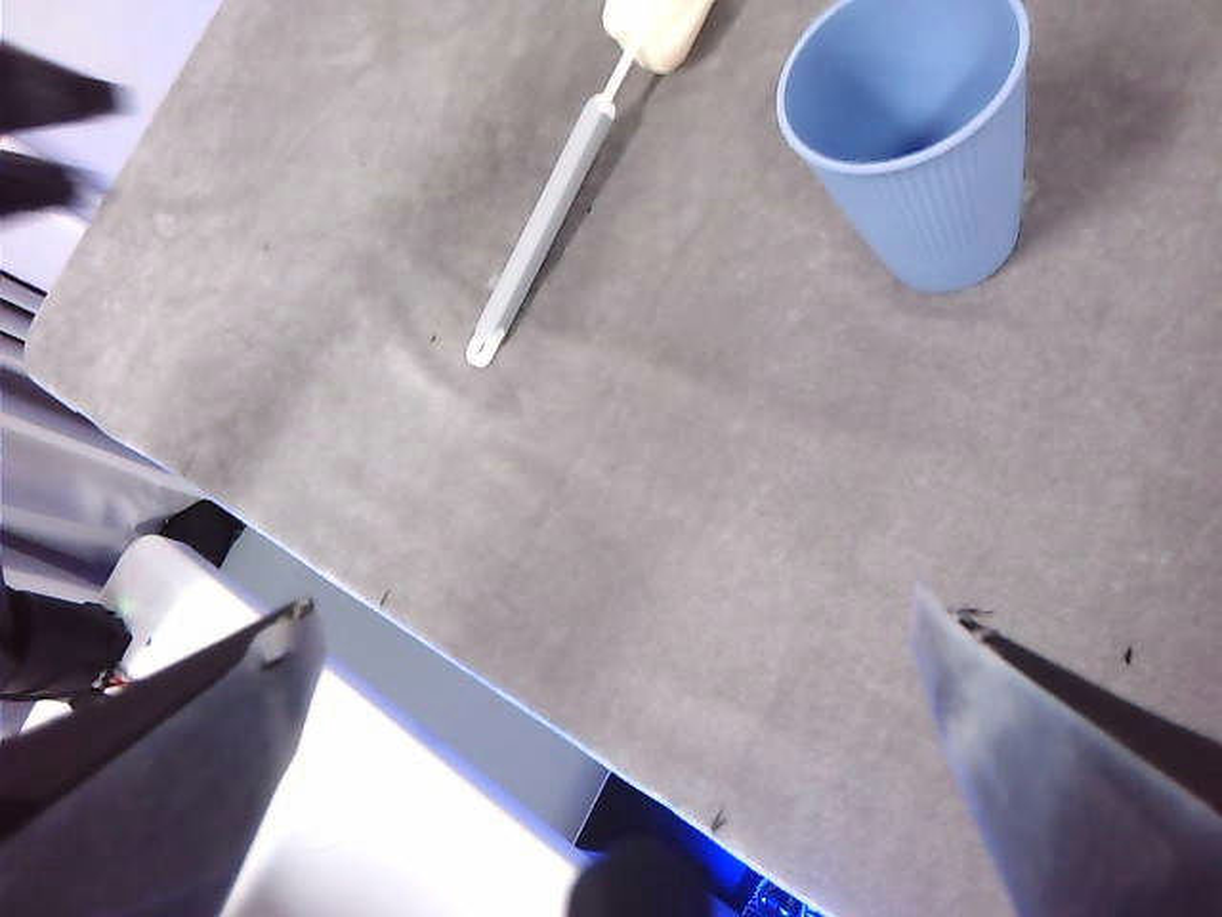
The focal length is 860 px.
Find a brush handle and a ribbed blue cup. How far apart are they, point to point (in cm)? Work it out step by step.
Brush handle: at (587, 134), depth ≈ 48.4 cm
Ribbed blue cup: at (902, 94), depth ≈ 34.8 cm
Gap across the image ≈ 13.7 cm
Depth gap = 48.4 − 34.8 = 13.6 cm
Total distance = √(gap across the image² + depth gap²) = √(13.7² + 13.6²) = 19.3 cm
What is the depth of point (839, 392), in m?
0.378
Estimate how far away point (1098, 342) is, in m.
0.334
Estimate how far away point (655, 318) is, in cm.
43.9
